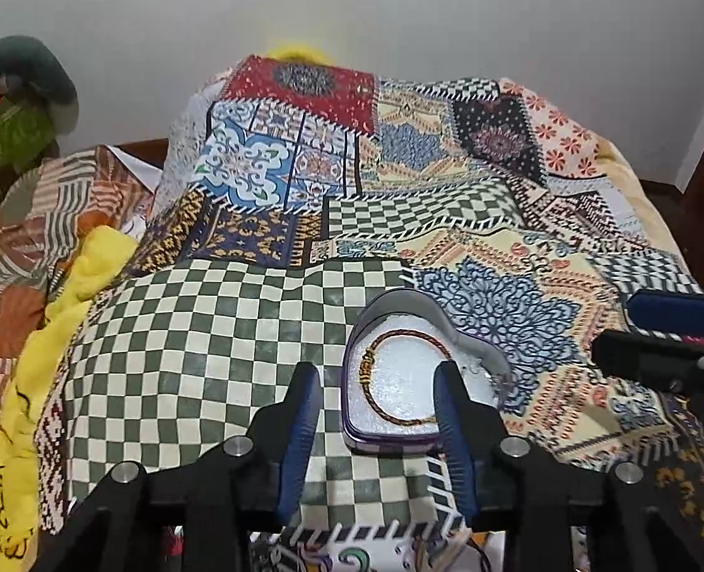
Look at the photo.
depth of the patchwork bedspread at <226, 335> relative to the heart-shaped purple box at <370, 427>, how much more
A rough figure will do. ~4 centimetres
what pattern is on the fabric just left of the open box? It's a dark green and off-white checkerboard.
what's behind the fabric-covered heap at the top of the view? A plain, pale grey-white wall is behind it.
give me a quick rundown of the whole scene A black gripper with two blue-lined fingers is reaching toward an open heart-shaped box with a thin brown and gold bangle-like ring inside. The box sits on a colorful patchwork cloth draped over a raised heap. There's bright yellow fabric on the left and a plain wall at the back.
